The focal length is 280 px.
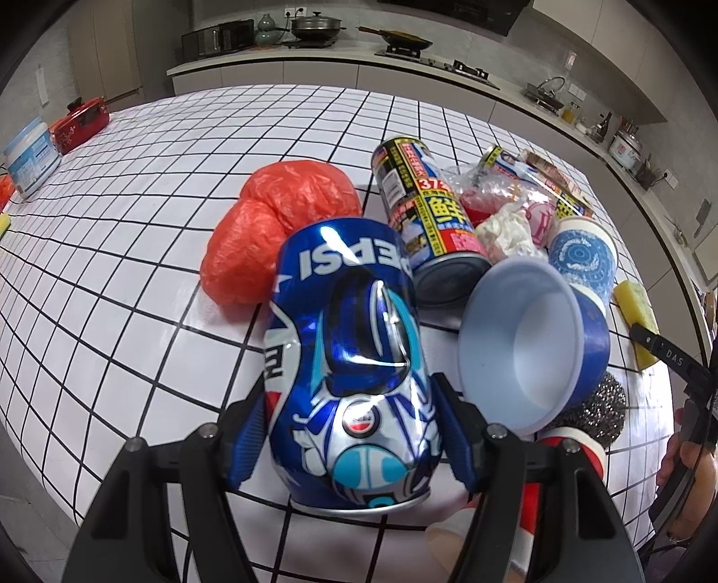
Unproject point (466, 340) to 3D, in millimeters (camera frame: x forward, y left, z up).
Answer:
(140, -64, -19)

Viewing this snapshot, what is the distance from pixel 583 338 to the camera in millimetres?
70

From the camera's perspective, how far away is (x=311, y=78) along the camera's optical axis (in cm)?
115.4

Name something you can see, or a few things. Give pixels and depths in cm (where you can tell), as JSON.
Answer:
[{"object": "dented blue Pepsi can", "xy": [354, 358], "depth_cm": 8.6}, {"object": "white checked table", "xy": [134, 292], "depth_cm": 14.7}, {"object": "blue bowl", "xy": [530, 345]}, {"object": "red plastic bag", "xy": [278, 224], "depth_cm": 13.4}, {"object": "sponge", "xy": [633, 302]}]

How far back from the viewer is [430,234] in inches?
5.23

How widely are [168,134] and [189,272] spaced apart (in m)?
0.30

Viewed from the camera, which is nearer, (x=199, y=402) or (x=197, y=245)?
(x=199, y=402)

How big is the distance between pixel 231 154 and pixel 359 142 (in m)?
0.14

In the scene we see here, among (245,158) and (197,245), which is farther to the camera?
(245,158)

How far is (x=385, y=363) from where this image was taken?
0.281 feet

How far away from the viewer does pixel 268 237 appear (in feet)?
0.42

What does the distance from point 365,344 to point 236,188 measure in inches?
7.74

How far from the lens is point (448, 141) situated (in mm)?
303

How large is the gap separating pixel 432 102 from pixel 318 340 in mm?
1620

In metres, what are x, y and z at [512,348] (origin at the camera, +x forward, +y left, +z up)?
(0.133, -0.091, -0.024)

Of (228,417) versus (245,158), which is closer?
(228,417)

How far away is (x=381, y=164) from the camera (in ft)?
0.58

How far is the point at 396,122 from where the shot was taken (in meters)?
0.32
